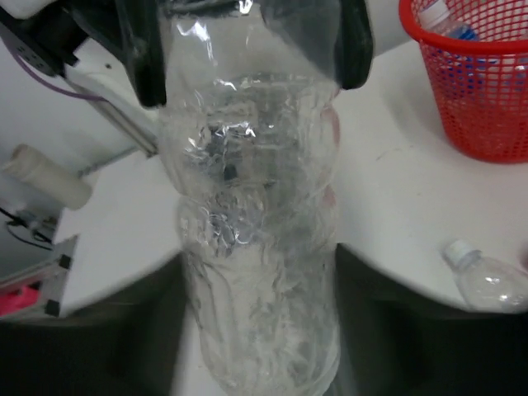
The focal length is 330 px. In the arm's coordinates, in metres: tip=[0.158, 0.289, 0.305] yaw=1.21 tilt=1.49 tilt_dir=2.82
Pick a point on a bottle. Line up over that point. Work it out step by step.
Bottle: at (492, 286)
Where the gripper would land: (378, 365)
Offset right in the picture ≈ 0.145 m
Offset up in the picture ≈ 0.071 m
Picture right, in the arm's axes = (cos(yaw), sin(yaw)) = (cos(1.21), sin(1.21)) = (0.353, 0.936)
Picture up, in the arm's axes = (-sin(yaw), cos(yaw)) = (-0.936, 0.353)
Move = offset right · picture right + offset up · picture up = 0.145 · (0.353, 0.936) + 0.071 · (-0.936, 0.353) = (-0.015, 0.161) m
Target = tip + move = (0.158, 0.289) + (-0.015, 0.161) = (0.143, 0.450) m
Length of the move = √((-0.015)² + 0.161²) = 0.162 m
Lined up already (within 0.02 m)? 0.162 ≥ 0.02, so no
